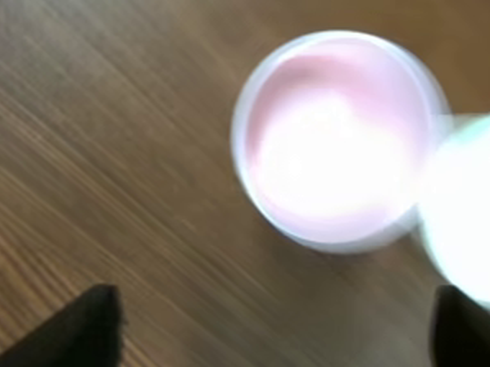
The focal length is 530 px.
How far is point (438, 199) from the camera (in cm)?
20.0
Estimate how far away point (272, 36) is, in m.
0.261
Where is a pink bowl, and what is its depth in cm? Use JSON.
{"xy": [353, 181], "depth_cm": 20.0}
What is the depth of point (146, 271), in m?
0.263
